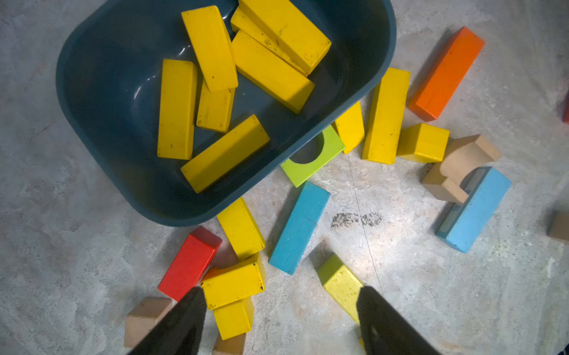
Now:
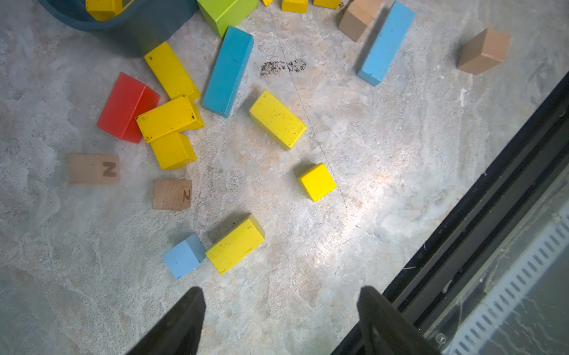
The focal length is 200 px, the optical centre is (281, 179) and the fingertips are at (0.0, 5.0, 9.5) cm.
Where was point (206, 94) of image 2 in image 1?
[274, 252]
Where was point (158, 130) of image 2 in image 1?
[223, 298]
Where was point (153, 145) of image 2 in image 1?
[216, 313]
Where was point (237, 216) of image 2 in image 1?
out of view
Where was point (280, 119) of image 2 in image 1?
[355, 298]
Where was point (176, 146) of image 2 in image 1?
[240, 317]
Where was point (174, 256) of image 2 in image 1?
out of view
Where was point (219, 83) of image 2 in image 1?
[289, 242]
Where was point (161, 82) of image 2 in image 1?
[228, 236]
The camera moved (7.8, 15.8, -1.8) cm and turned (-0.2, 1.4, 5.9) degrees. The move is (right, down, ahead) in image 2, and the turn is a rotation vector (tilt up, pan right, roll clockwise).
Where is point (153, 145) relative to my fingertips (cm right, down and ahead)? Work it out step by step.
Match in image 1: (216, 313)
Lens distortion: small
Corrected for the turn = (216, 313) rotated by (0.2, -1.4, -5.9) degrees = (225, 319)
Shift in y = 319 − 145 = 174 px
Pixels from centre = 319 − 179 = 140 px
Depth = (focal length × move down − pixels from centre × move ahead) ÷ shift = (200 × 15.8 − 140 × (-1.8)) ÷ 174 = (3160 − (-252)) ÷ 174 = 3412 ÷ 174 = 19.6 cm
Right of the camera ≈ -12.5 cm
Down from the camera ≈ -3.1 cm
Offset = (right, down, depth) − fingertips = (-12.5, -3.1, 19.6) − (0.0, 5.0, 9.5) = (-12.5, -8.1, 10.1) cm
Between the fingers? no
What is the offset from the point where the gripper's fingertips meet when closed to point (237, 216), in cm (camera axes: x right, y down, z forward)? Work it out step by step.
Match in image 1: out of view, so can't triangulate
Depth by eye ≈ 23.9 cm
Right of the camera ≈ -5.2 cm
Down from the camera ≈ 4.1 cm
Offset = (right, down, depth) − fingertips = (-5.2, 4.1, 23.9) − (0.0, 5.0, 9.5) = (-5.2, -0.9, 14.4) cm
Between the fingers? no
